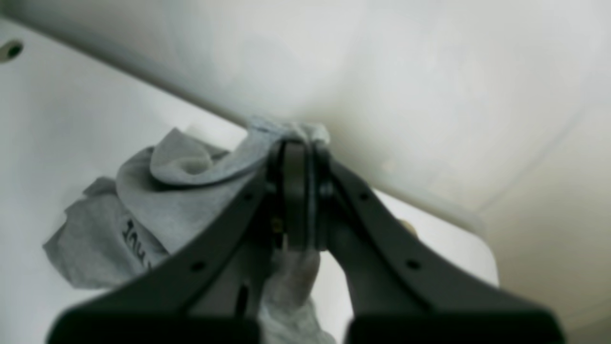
[request] Which sits further from the lens, the point at x=514, y=201 or the point at x=599, y=16? Answer in JSON.
[reply] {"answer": "point at x=514, y=201"}
[request] Would you say the point at x=375, y=17 sits under 88 cm away from the camera? Answer in JSON.
[reply] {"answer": true}
[request] Tell me the distance between the point at x=76, y=68 and the point at x=132, y=103. Give it in centimetres. Round it. Answer in JSON.
[reply] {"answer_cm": 14}
[request] Camera-to-point at x=57, y=77 range (centimetres)? Round it. Answer in JSON.
[reply] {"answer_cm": 50}
[request] Please verify whether the lens is less than 70 cm from the point at x=258, y=45. Answer in JSON.
[reply] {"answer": true}
[request] What is the distance between the camera and the point at x=132, y=103 (centimetres)? Round it. Answer in JSON.
[reply] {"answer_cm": 52}
[request] Guess how far the point at x=76, y=68 is from the lens. Give it in centimetres. Round it. Answer in JSON.
[reply] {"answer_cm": 53}
